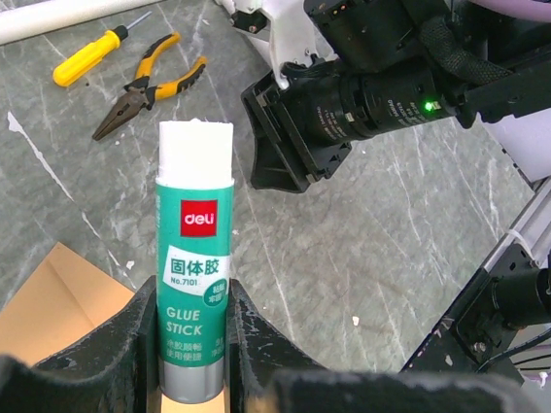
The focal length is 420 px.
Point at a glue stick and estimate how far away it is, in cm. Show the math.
Position in the image: (194, 182)
Opposite edges: (157, 261), (228, 261)
Size in pixels = 228 - 157 = 71 px
True size ≈ 1.7 cm
Distance from the camera = focal length × true size / size in pixels = 420 × 1.7 / 71 = 10.1 cm
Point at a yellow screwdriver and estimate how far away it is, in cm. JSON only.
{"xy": [86, 58], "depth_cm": 40.7}
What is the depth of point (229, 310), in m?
0.112
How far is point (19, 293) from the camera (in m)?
0.332
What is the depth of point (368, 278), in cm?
47.1
